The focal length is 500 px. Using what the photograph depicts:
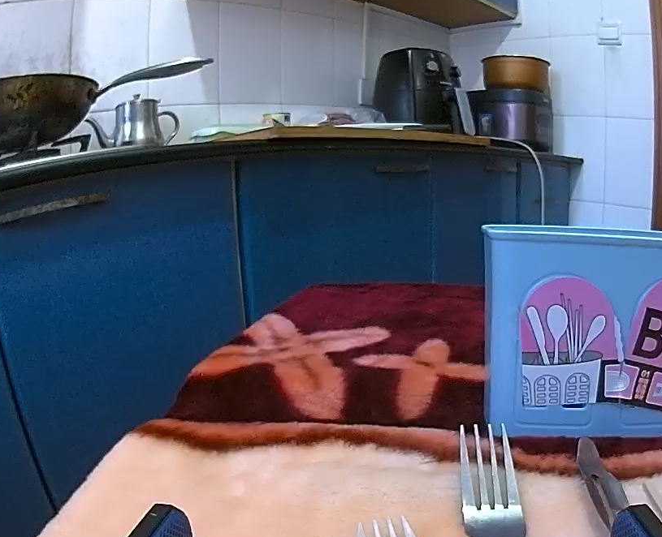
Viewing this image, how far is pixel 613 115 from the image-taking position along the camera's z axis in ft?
4.59

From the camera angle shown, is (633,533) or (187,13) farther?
(187,13)

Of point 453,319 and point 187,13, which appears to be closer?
point 453,319

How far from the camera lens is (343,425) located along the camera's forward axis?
266 millimetres

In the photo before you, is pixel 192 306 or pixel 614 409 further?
pixel 192 306

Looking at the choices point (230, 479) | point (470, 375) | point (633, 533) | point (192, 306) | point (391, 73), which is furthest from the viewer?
point (391, 73)

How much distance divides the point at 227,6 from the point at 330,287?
101.1 centimetres

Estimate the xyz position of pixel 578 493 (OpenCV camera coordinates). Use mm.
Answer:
(108, 97, 184)

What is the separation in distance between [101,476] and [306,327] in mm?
242

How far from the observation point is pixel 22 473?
21.63 inches

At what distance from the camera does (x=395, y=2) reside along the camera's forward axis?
1.50m

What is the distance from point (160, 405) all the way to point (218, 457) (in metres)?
0.50

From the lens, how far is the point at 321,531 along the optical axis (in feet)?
0.60

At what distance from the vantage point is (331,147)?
2.777ft

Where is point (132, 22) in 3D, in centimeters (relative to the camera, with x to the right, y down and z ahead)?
(-49.3, -61.3, 105.3)

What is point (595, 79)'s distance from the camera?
4.661ft

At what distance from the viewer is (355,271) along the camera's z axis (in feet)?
3.06

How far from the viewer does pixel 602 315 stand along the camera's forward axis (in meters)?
0.23

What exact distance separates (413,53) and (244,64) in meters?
0.45

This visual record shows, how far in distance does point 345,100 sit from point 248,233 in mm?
884

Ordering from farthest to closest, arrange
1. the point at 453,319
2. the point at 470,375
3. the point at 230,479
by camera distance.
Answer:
the point at 453,319, the point at 470,375, the point at 230,479

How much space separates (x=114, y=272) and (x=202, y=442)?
448 millimetres

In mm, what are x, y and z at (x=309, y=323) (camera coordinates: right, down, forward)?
(-20, 49, 453)
